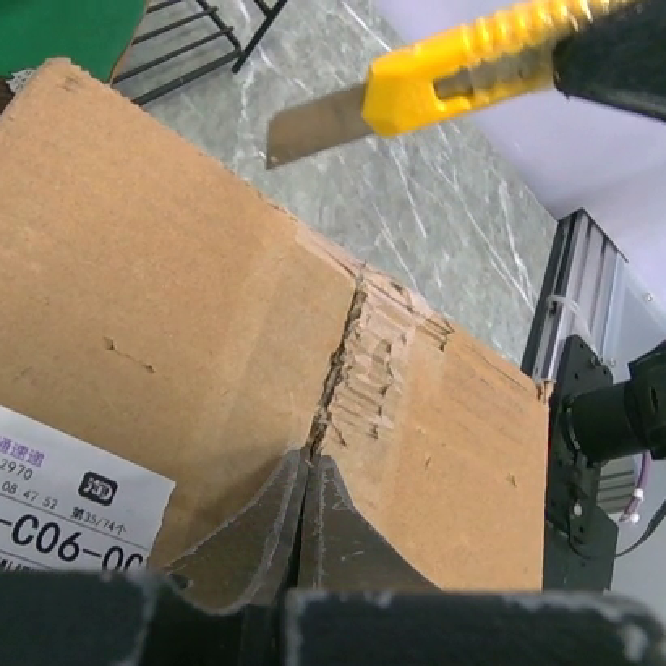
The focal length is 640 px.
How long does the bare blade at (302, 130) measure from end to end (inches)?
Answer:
1.0 in
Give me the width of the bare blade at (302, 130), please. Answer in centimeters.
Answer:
1.1 cm
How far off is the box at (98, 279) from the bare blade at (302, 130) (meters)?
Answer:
0.065 m
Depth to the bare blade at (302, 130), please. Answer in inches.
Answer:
6.2 in
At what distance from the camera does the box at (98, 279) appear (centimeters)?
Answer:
13.0 cm
